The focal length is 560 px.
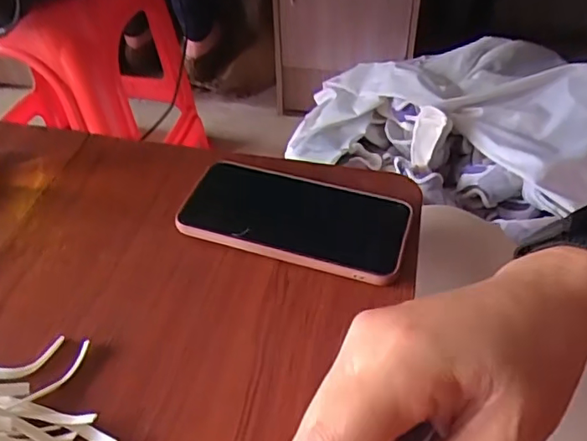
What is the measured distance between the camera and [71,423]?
304 millimetres

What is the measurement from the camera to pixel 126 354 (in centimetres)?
34.1

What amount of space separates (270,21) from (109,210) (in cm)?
143.3

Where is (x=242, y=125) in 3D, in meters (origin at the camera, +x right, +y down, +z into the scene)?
(-0.127, -0.235, 1.391)

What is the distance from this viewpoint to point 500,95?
2.712ft

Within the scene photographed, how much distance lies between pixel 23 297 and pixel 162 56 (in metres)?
1.050

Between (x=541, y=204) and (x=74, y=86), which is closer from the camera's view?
(x=541, y=204)

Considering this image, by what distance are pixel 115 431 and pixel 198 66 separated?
125.2 cm

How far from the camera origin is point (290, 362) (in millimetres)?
339

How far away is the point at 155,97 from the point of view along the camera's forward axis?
133.8 cm

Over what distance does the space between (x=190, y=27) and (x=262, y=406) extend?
1230mm

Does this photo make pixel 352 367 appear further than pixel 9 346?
No

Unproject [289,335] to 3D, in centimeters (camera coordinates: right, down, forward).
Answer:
(-0.3, 7.2, 35.3)

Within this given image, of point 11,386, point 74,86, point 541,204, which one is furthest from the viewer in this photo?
point 74,86

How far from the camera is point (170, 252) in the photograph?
39.9 cm

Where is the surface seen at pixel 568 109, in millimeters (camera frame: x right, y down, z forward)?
(391, -158, 797)

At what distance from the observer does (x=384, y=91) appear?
88.6 cm

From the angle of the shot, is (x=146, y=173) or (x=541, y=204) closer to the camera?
(x=146, y=173)

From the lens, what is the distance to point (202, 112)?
1.404 metres

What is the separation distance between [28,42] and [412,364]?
3.215 ft

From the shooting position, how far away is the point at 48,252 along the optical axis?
1.329 feet

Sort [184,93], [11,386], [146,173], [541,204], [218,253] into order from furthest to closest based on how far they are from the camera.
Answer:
[184,93], [541,204], [146,173], [218,253], [11,386]

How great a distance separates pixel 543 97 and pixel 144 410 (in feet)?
2.391
